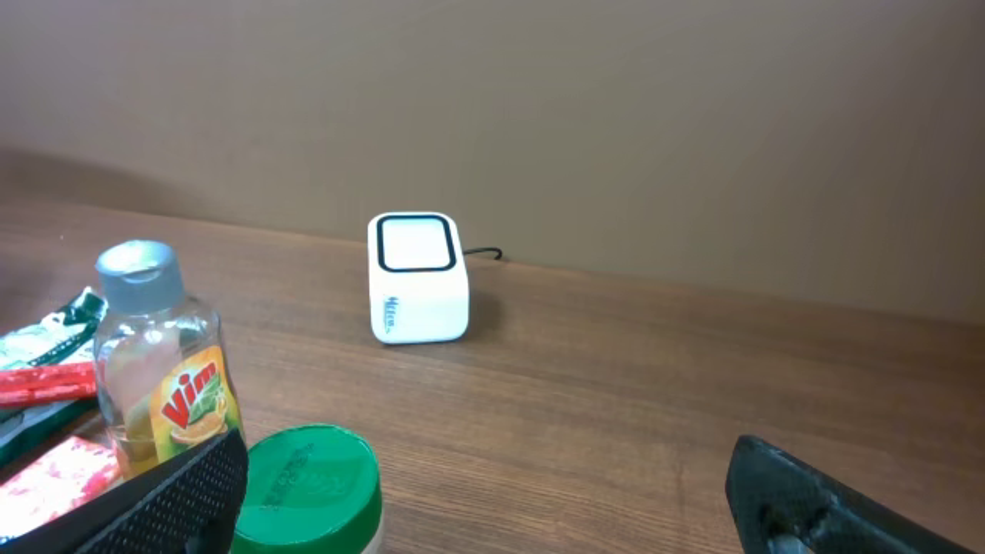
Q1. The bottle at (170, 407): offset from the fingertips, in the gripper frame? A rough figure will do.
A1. It's 15 cm left, 9 cm down and 12 cm forward.

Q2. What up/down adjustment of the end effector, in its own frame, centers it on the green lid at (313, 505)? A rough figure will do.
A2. Move the gripper 10 cm down.

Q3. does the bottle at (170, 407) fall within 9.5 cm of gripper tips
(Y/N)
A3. N

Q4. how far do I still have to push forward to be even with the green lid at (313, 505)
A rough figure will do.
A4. 7 cm in the pointing direction.

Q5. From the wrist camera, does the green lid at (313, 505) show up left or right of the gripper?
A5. left

